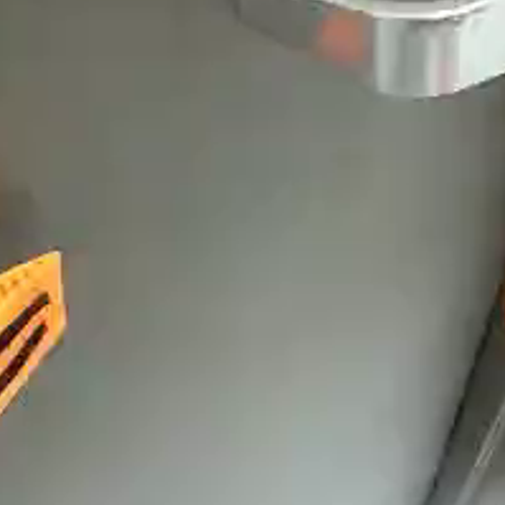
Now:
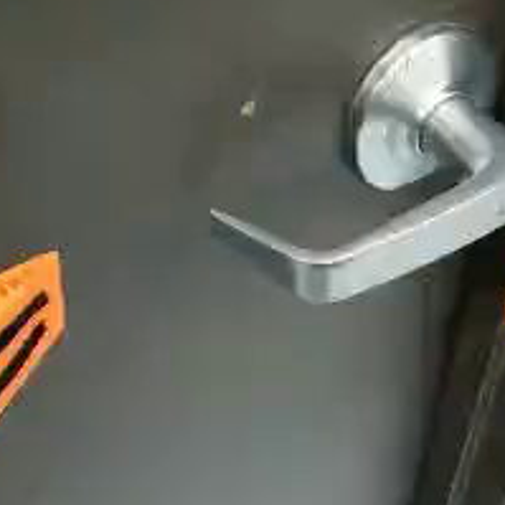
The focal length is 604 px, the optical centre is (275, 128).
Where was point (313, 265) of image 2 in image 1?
[402, 21]
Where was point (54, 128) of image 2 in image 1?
out of view
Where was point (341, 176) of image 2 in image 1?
out of view
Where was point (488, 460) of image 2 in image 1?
out of view
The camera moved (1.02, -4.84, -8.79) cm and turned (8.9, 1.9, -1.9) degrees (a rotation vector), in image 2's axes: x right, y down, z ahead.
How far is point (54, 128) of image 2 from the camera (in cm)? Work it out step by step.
Same point in image 1: out of view, so can't triangulate
Depth ≈ 21.0 cm
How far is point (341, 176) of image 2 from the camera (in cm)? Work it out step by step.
Same point in image 1: out of view, so can't triangulate
Depth ≈ 29.7 cm
